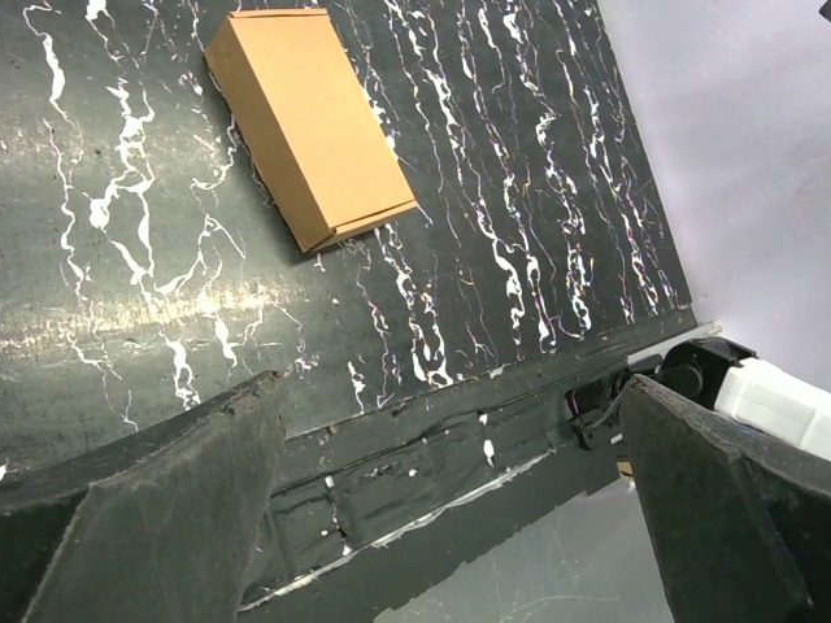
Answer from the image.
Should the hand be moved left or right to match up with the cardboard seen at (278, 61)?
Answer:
Left.
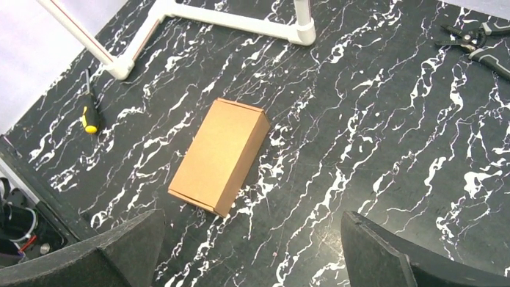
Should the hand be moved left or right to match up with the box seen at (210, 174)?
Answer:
Left.
